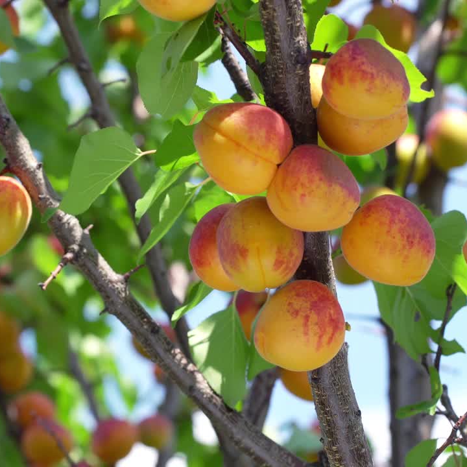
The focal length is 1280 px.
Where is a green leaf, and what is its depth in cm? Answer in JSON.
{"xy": [221, 360], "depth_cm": 69.8}
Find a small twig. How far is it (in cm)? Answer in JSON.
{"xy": [444, 323], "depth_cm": 68.4}
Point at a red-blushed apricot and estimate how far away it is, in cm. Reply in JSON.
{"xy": [242, 145], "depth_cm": 54.9}
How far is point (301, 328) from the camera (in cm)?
56.5
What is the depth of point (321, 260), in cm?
59.3
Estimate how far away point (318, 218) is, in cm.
55.0
